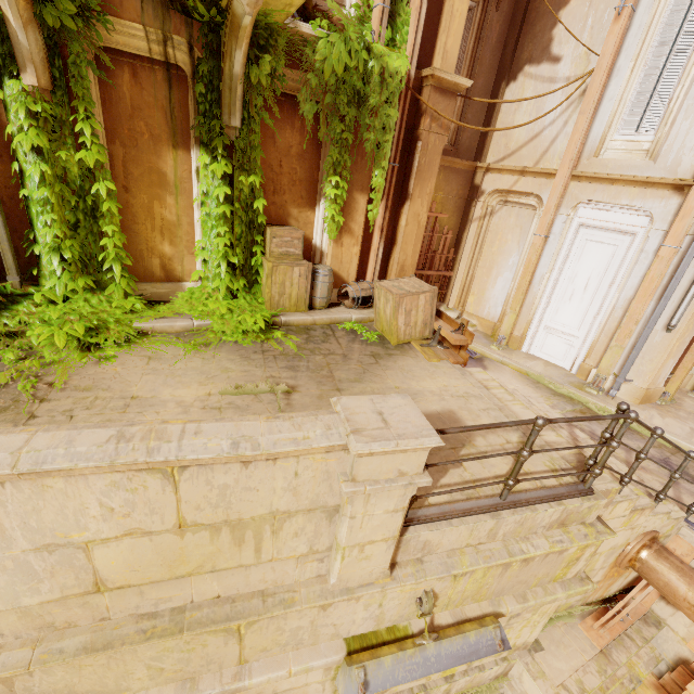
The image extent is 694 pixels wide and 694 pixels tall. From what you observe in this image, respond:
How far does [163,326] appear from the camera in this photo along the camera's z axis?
5539mm

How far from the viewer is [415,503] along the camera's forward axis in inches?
128

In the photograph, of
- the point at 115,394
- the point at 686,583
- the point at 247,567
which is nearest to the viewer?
the point at 247,567

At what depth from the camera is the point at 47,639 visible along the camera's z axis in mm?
2277

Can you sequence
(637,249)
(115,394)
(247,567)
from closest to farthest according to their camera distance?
(247,567)
(115,394)
(637,249)

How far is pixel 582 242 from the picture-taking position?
837cm

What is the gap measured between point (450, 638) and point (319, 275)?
566 cm

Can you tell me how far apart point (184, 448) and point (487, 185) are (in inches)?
408

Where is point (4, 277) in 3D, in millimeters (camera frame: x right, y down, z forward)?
(-5299, -1083, 5375)

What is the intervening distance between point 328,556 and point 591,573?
4.46 metres

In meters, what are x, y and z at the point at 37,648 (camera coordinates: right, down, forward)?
(-1.99, 1.94, 2.23)

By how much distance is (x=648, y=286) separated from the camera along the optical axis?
7277 millimetres

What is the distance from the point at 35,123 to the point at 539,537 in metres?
7.69

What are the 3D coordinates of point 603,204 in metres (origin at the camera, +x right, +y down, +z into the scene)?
(5.77, -3.21, 7.81)

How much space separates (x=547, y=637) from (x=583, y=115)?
9.73 m

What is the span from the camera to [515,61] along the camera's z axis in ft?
28.6

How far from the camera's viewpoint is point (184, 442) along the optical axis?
1944 millimetres

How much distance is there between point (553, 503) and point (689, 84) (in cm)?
863

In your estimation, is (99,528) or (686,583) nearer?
(99,528)

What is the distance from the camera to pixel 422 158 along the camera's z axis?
7.12 metres

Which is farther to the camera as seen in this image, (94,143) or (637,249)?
(637,249)

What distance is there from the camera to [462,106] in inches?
359

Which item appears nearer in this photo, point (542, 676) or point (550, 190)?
point (542, 676)
